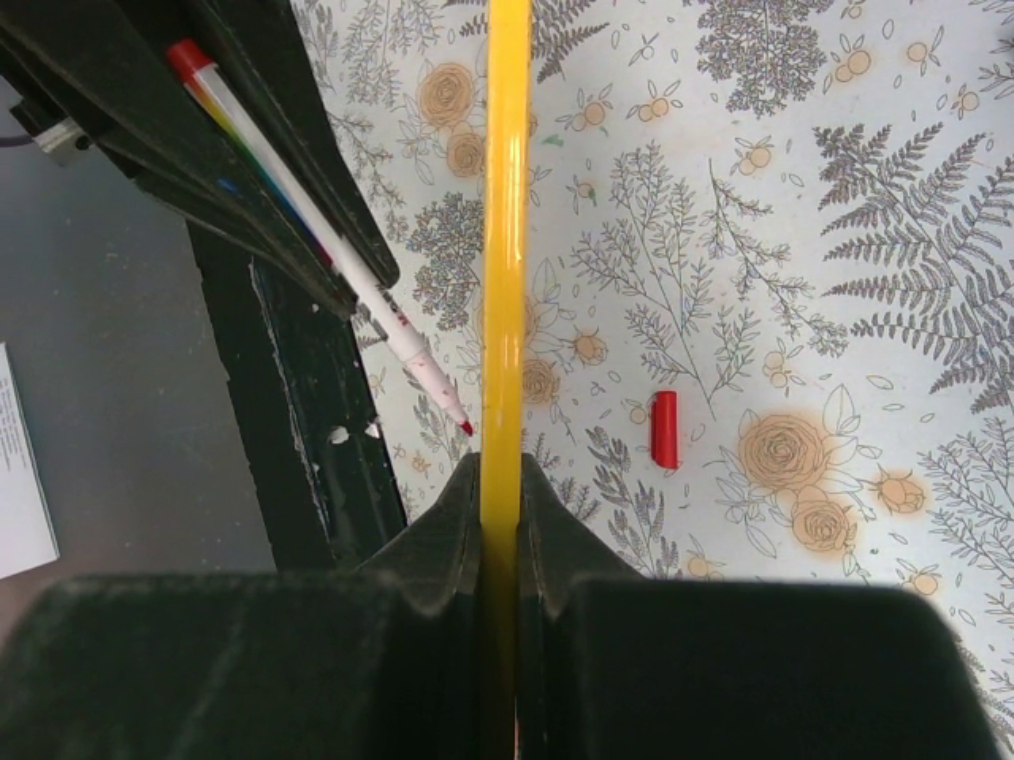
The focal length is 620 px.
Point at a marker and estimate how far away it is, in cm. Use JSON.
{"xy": [198, 72], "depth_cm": 14.9}
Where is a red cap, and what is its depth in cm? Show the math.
Pixel: (663, 407)
Opposite edges: (664, 391), (664, 467)
Size in pixels = 467 - 391 = 76 px
Physical size ≈ 4.1 cm
Depth = focal length * physical size / size in pixels = 620 * 4.1 / 76 = 33.4 cm
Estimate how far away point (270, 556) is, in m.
0.463
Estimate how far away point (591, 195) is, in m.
0.354
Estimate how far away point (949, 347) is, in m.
0.291
